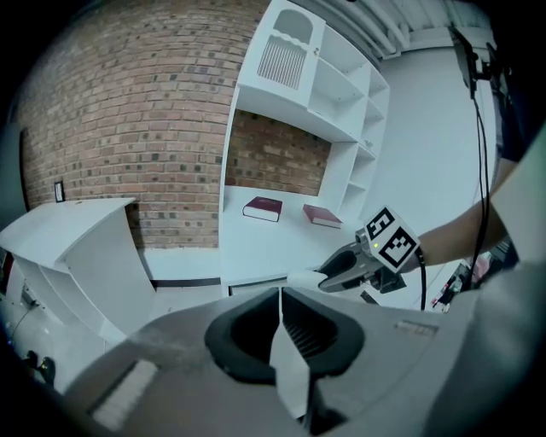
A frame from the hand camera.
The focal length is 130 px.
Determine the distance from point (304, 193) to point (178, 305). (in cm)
I'd say 131.7 cm.

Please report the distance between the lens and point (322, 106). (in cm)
It's roughly 66.3 cm from the lens.

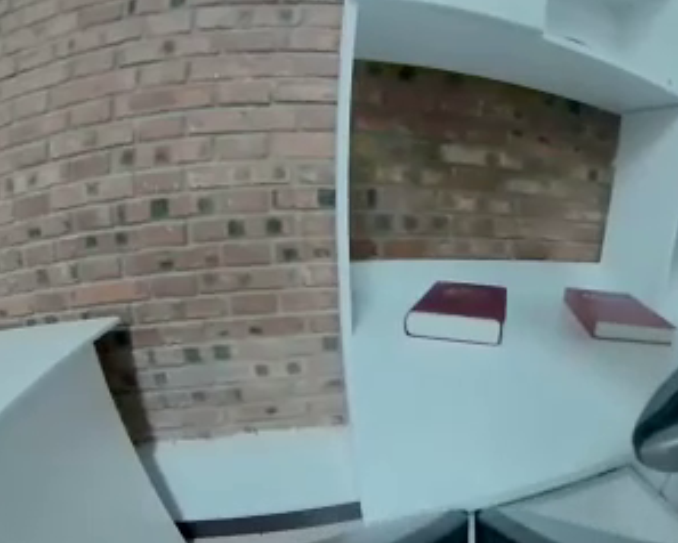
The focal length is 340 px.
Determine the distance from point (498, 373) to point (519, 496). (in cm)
I'd say 20.9 cm.

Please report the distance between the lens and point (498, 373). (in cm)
It's roughly 39.8 cm from the lens.

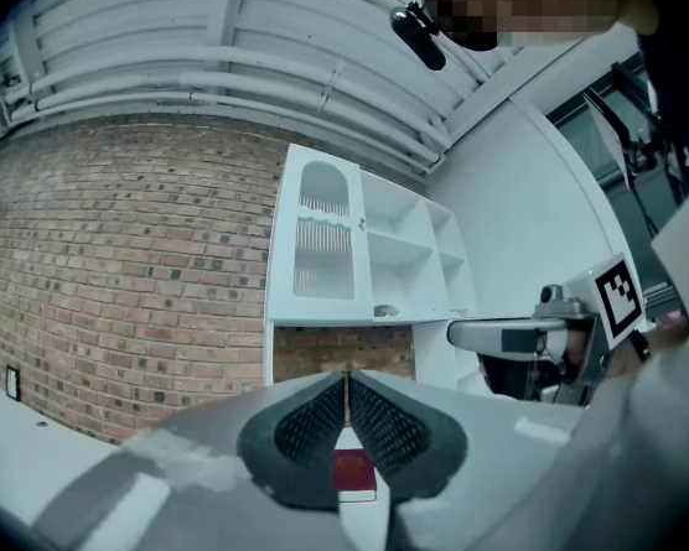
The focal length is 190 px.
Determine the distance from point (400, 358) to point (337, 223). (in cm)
I'd say 75.3 cm.

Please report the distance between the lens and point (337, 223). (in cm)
It's roughly 58.6 cm from the lens.

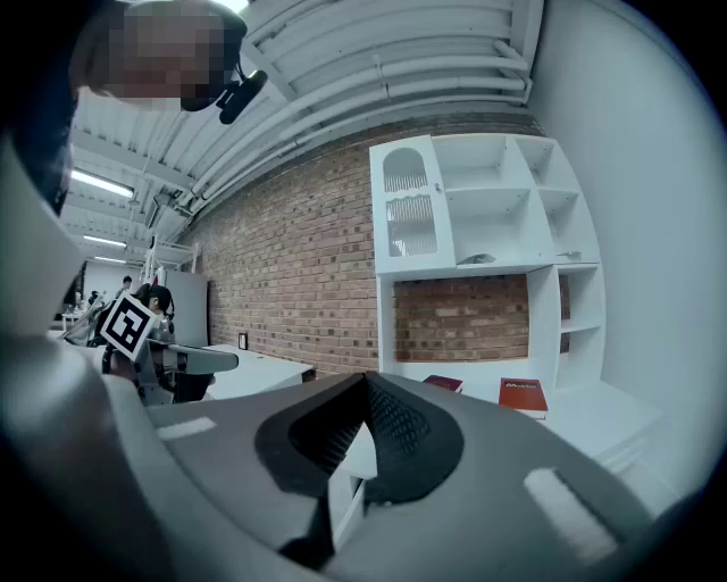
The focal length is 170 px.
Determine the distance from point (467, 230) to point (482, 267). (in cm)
I'd say 32.6 cm.

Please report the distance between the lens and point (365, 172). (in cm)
It's roughly 104.8 cm from the lens.

